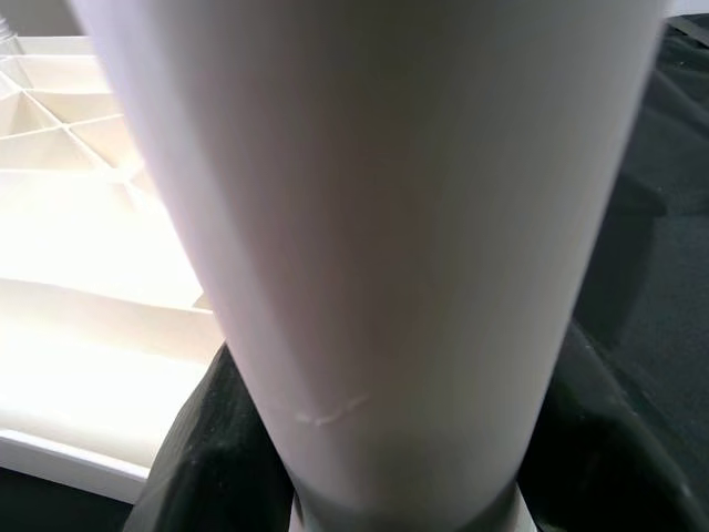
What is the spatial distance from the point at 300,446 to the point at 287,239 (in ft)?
0.091

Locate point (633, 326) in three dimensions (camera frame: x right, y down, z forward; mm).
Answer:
(129, 30, 207)

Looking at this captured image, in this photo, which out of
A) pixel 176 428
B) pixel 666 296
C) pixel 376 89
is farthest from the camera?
pixel 666 296

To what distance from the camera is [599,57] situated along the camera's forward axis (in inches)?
1.75

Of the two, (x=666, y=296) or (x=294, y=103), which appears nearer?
(x=294, y=103)

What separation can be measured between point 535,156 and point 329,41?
0.024 m

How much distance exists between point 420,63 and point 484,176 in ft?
0.044

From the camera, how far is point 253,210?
0.050 metres

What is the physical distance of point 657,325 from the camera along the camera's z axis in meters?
0.208

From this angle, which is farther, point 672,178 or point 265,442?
point 672,178

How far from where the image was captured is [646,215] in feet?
0.852

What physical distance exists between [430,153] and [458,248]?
1.2 centimetres

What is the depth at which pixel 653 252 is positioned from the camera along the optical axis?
9.42 inches

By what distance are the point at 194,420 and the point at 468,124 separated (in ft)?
0.168

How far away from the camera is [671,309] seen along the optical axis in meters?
0.214

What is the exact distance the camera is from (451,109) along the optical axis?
0.043 meters

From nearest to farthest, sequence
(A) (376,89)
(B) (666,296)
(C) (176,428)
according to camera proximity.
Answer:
(A) (376,89) → (C) (176,428) → (B) (666,296)

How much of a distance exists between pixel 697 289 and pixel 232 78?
0.258 m

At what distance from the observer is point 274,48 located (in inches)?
1.61

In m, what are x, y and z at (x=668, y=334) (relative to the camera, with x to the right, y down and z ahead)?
(0.144, 0.033, 0.205)

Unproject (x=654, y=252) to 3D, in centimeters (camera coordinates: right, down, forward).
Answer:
(16.0, -0.5, 23.9)

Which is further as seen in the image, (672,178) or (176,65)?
(672,178)

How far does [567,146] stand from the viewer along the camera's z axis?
48 mm
